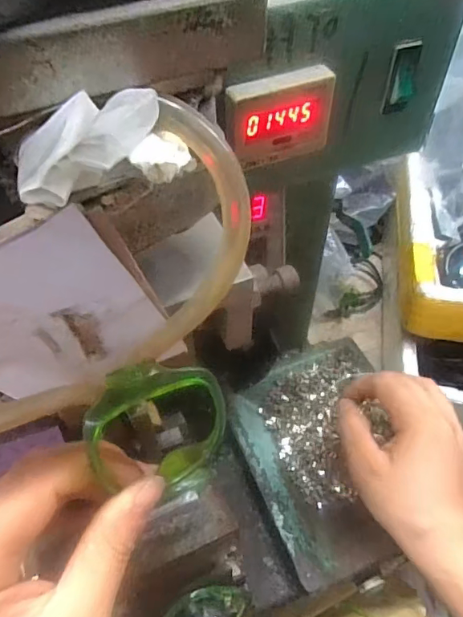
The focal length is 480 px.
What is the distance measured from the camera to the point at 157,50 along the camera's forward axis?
11.1 centimetres

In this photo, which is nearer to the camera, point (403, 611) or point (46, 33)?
point (46, 33)

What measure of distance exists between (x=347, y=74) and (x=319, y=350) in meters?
0.29

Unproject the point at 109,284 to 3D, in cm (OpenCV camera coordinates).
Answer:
(-3.7, -0.7, 14.3)

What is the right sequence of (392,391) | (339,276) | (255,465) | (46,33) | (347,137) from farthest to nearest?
(339,276)
(255,465)
(392,391)
(347,137)
(46,33)

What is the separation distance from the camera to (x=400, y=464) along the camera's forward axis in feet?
1.02

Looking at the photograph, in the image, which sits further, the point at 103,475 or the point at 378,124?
the point at 378,124

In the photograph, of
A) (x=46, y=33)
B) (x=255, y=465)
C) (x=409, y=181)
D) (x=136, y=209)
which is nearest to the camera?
(x=46, y=33)

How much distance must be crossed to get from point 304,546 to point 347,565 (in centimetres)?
3.3

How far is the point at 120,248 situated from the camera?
0.13m

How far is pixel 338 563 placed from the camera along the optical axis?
0.36 m

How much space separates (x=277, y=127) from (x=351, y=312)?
40.9cm

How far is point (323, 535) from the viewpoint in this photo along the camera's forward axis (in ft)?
1.23

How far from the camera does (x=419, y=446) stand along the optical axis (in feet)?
1.03

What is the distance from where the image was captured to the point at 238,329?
0.21m

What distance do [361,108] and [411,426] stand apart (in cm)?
20.0

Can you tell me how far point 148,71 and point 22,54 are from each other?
28 mm

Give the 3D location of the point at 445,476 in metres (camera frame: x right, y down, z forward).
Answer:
(0.136, 0.107, 0.310)

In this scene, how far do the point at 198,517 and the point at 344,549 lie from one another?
0.16m

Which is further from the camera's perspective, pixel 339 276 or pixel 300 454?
pixel 339 276

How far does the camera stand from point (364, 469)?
32.0 cm

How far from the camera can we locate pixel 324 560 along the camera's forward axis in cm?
35.7

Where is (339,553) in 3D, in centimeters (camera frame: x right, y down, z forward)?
(8.2, 18.6, 36.5)
